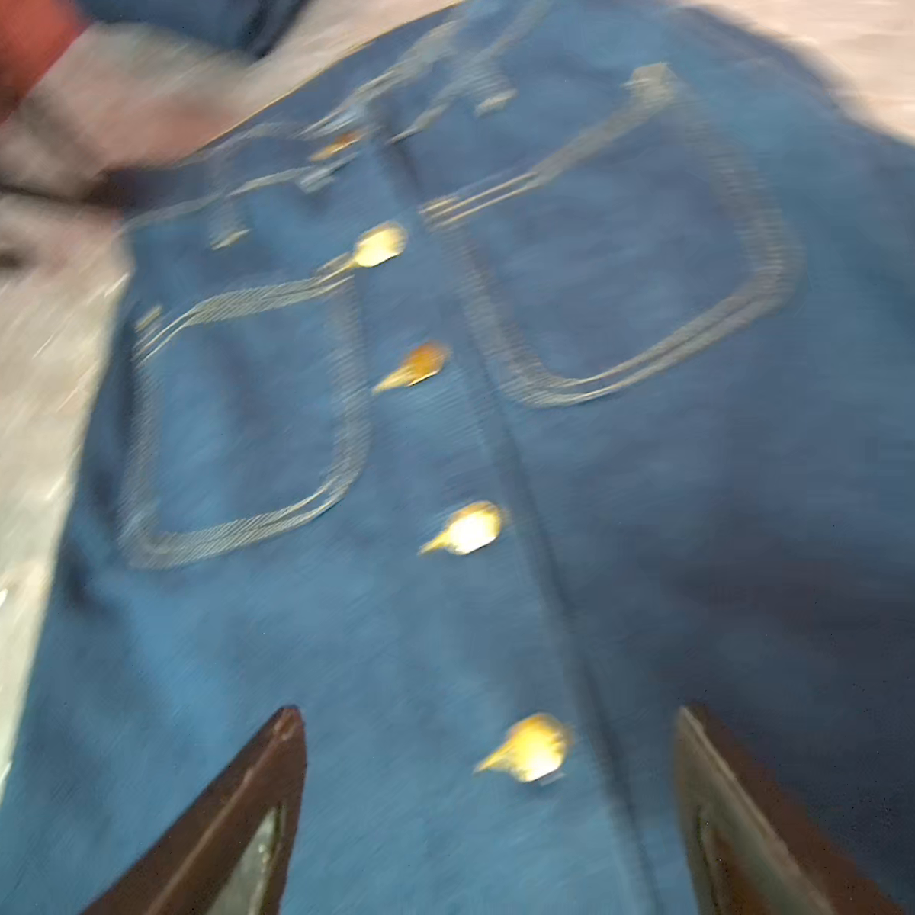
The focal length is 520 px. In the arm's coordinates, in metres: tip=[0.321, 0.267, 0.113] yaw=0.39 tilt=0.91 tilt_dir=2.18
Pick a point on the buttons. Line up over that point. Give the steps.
Buttons: at (468, 528)
Spot straight below the gripper: (545, 715)
Error right in the image ~ -0.025 m
Error up in the image ~ 0.060 m
Image right, in the arm's axes = (cos(yaw), sin(yaw)) = (cos(0.39), sin(0.39)) = (0.925, 0.380)
Image up, in the arm's axes = (-sin(yaw), cos(yaw)) = (-0.380, 0.925)
Move = error right * image right + error up * image up = -0.025 * (0.925, 0.380) + 0.060 * (-0.380, 0.925) = (-0.046, 0.046) m
Goal = tip + move = (0.321, 0.267) + (-0.046, 0.046) = (0.275, 0.313) m
Length of the move = sqrt((-0.046)**2 + 0.046**2) = 0.065 m
Lined up before the move (within 0.02 m)? 0.065 >= 0.02, so no
